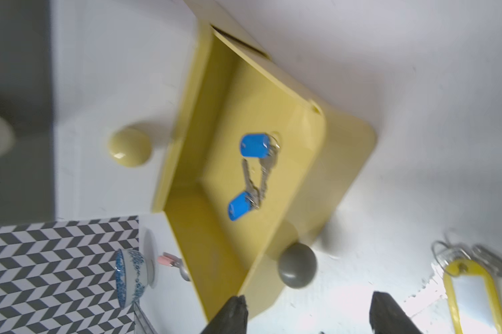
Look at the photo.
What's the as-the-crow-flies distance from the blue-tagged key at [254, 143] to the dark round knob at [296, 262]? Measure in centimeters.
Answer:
11.7
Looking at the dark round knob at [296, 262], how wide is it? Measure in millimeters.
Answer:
25
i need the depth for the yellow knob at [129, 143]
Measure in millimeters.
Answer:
160
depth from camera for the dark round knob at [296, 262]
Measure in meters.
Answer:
0.136
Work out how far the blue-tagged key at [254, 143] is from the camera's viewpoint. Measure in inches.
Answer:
8.5
